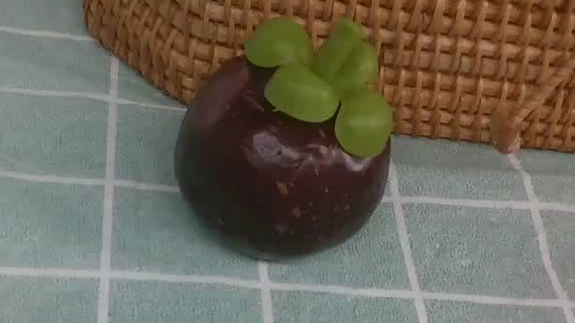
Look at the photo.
The surface at <566, 256> lies at a distance from the surface at <295, 191> of about 11.4cm.
The camera is separated from the surface at <212, 172> by 26.0cm.
The depth of the surface at <233, 238> is 27.2cm.
The scene depth at the surface at <391, 285> is 28.8cm.
The distance between the camera and the surface at <222, 228> comes out to 27.1cm.
The z-distance from the camera to the surface at <566, 256> is 31.8cm.
From the lens, the surface at <63, 261> is about 26.4cm away.
